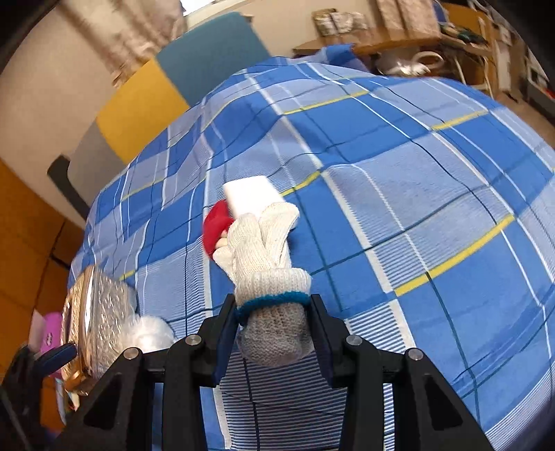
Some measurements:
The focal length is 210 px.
Please identify which of the teal-and-yellow headboard at pixel (167, 80) and the point at (427, 305) is nearest the camera. the point at (427, 305)
At what distance from the camera does the point at (158, 367) appear, in centimeters? 6.1 cm
Distance of the point at (219, 87) from the lens, in centimeters? 56.4 cm
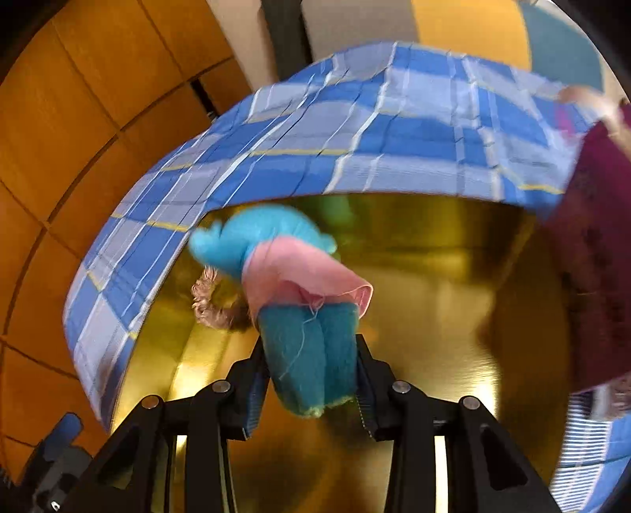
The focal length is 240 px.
Please identify which of the scrunchie at pixel (209, 304) and the point at (459, 204) is nearest the camera. the point at (459, 204)
At what distance from the camera does the toy at pixel (308, 367) appear, in centimeters? 9.4 cm
Distance of the point at (336, 452) from the lens, in centimeters? 12.3 cm
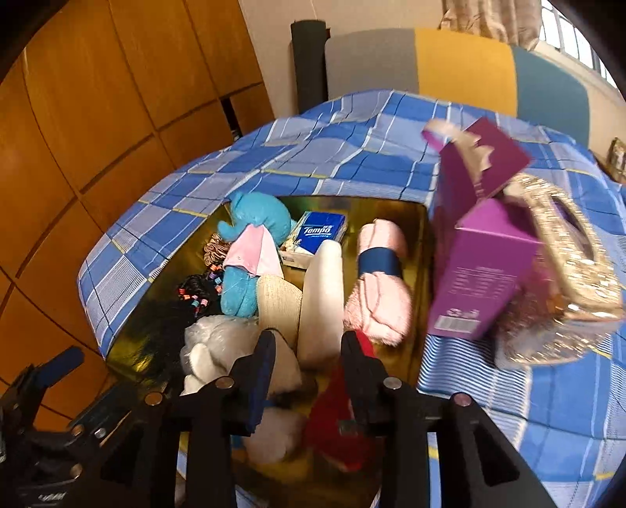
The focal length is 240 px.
Please identify which of the open purple box at pixel (481, 274) and the pink rolled towel at pixel (382, 297) is nearest the camera. the open purple box
At what distance from the camera does the red plush at pixel (340, 414) appear, in centimeters? 13.0 cm
Distance of the cream pillow at pixel (323, 301) from the lens, in centimeters? 17.4 cm
